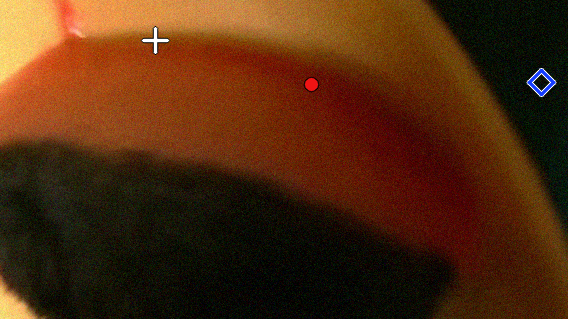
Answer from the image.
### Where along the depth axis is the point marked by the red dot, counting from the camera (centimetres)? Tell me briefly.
8.2 centimeters.

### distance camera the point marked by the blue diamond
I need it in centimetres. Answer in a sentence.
That's 8.0 centimeters.

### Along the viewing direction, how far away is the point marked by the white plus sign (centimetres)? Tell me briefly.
Maybe 8.6 centimeters.

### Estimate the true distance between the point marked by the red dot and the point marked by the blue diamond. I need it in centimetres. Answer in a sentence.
It's about 2.7 centimeters.

